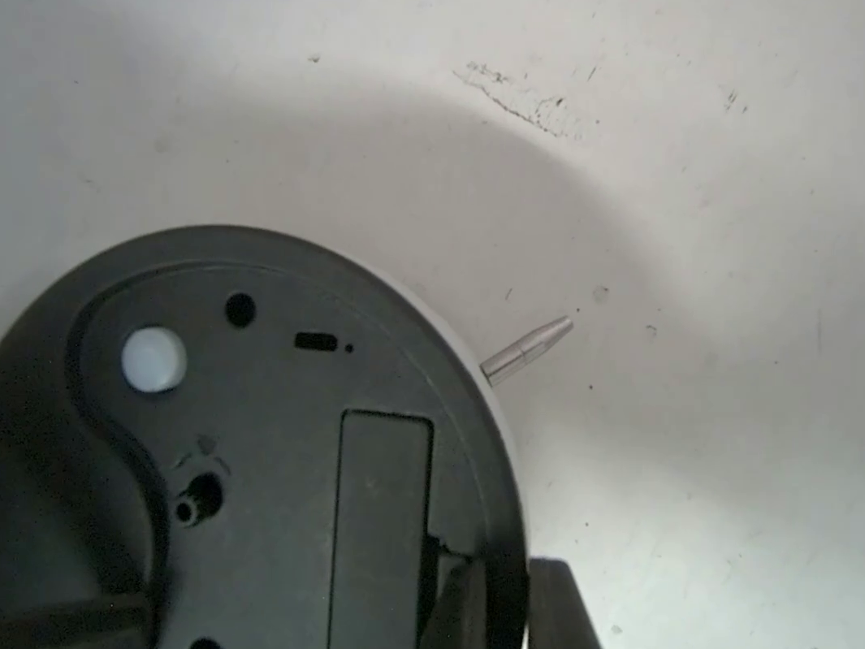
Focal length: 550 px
Along the camera's viewing axis, the closed battery cover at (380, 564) is 0.098m out.
The side offset from the fingertips to the closed battery cover works out to 0.014m left.
